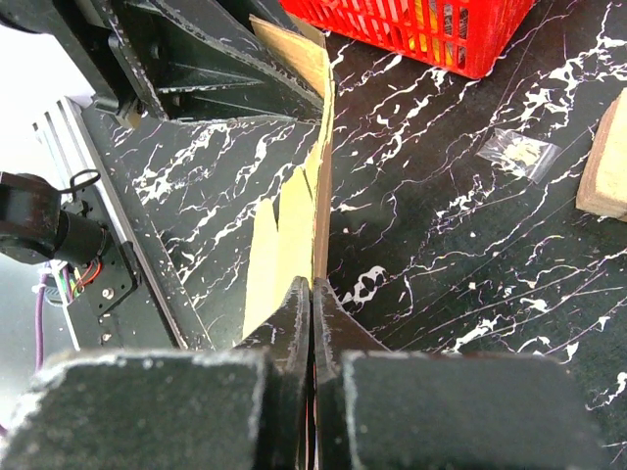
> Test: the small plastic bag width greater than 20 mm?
Yes
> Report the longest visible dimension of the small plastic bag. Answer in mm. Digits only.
62
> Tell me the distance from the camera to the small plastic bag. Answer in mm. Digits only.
357
